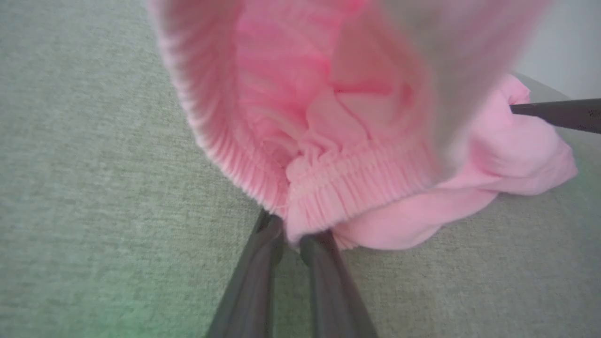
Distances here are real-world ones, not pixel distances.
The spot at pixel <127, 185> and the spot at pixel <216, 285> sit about 0.050m from each other.
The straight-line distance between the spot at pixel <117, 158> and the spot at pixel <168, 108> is 0.031m.
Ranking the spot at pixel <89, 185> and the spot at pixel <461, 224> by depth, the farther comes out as the spot at pixel <461, 224>.
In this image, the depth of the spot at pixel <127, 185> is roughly 0.087m.
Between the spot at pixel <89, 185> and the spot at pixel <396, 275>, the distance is 0.126m.
